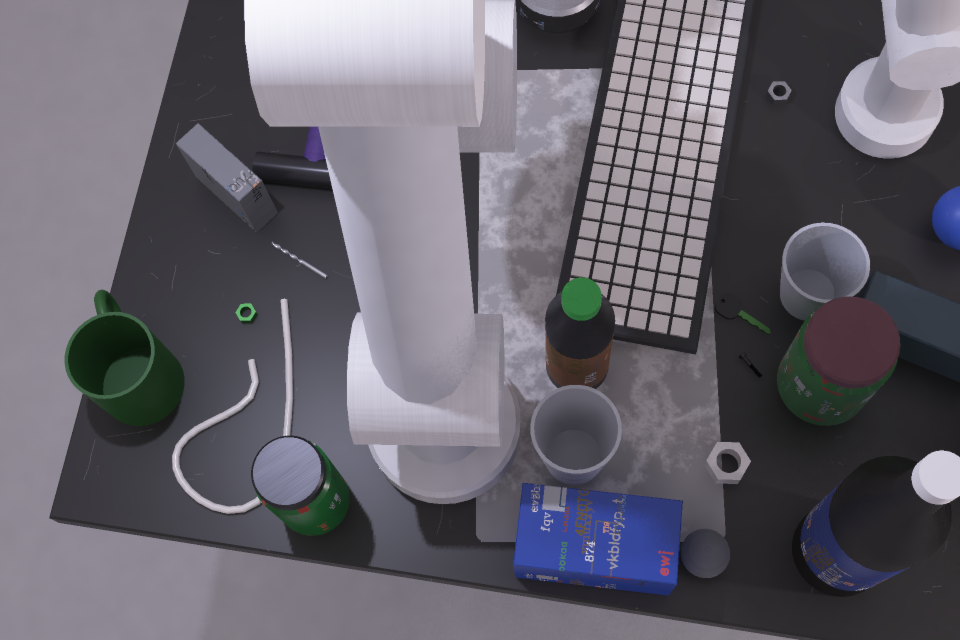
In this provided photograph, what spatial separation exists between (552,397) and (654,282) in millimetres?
174

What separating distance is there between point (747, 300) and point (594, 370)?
17.6cm

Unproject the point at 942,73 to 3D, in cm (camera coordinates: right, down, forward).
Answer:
(37.6, -20.1, 103.0)

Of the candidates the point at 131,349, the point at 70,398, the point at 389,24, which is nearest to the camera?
the point at 389,24

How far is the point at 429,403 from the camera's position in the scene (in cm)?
90.6

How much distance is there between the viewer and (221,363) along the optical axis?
3.720 ft

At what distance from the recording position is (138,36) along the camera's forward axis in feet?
7.705

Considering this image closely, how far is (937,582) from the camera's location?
3.409 ft

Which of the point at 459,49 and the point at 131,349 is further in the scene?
the point at 131,349

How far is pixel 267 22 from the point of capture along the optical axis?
0.602m

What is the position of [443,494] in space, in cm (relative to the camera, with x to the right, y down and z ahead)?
(-3.0, 14.5, 104.9)

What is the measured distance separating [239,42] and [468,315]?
0.524 metres

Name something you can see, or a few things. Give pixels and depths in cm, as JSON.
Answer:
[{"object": "mug", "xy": [120, 363], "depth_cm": 113.5}, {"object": "bottle", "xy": [877, 523], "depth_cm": 84.5}]

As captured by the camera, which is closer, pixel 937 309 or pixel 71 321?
pixel 937 309

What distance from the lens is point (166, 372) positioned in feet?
3.534

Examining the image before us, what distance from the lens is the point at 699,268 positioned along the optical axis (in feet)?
3.671

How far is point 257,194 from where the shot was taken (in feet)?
3.685

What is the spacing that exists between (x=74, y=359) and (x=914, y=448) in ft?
2.340
